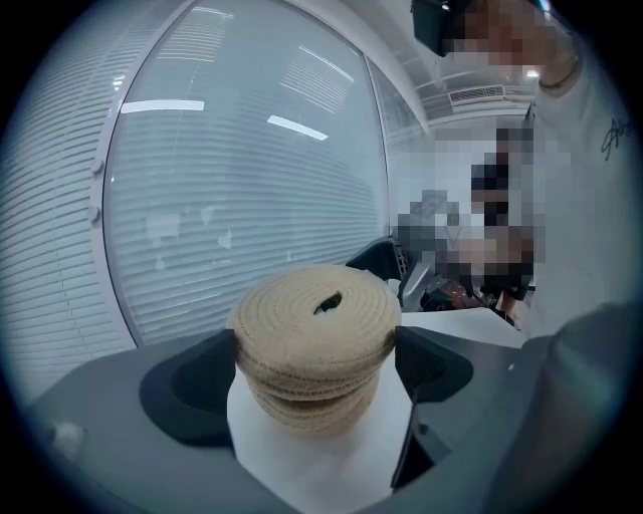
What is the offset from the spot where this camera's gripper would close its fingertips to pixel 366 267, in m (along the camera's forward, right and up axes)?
(0.177, 0.080, 0.041)

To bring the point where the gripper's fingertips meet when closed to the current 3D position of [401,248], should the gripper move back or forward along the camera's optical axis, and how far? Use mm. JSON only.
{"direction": "forward", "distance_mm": 135}

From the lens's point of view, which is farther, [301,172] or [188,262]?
[301,172]

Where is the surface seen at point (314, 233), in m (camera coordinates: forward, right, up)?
(0.489, -0.020, 0.090)

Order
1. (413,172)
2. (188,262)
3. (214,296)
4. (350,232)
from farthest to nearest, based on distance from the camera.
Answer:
(413,172)
(350,232)
(214,296)
(188,262)

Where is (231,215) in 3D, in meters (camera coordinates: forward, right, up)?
(0.316, -0.208, 0.107)

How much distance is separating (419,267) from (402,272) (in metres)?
0.078

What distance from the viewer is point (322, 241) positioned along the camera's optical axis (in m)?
0.515

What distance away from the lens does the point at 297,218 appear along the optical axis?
438mm

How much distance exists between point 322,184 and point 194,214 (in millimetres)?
382

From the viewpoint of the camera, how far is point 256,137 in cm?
30.9

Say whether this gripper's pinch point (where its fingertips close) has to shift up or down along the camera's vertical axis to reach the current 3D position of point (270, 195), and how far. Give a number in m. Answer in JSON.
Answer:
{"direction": "up", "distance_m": 0.227}

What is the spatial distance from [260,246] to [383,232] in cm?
66.4

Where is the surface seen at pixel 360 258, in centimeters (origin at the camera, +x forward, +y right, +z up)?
(27.7, 7.3, 0.5)

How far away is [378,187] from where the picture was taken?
2.333 ft

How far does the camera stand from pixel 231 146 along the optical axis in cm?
27.7

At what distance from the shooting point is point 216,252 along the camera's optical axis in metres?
0.306

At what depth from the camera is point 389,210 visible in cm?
81.5

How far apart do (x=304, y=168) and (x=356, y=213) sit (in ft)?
0.958

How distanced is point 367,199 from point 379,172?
207 mm

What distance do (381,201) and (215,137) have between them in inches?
29.75

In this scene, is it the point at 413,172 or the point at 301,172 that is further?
the point at 413,172

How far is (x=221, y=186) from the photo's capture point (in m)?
0.287

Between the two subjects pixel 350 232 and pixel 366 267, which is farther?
pixel 350 232

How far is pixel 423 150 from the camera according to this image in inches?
46.28

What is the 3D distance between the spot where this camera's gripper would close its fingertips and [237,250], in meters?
0.320

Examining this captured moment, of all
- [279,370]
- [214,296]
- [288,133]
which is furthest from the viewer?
[288,133]
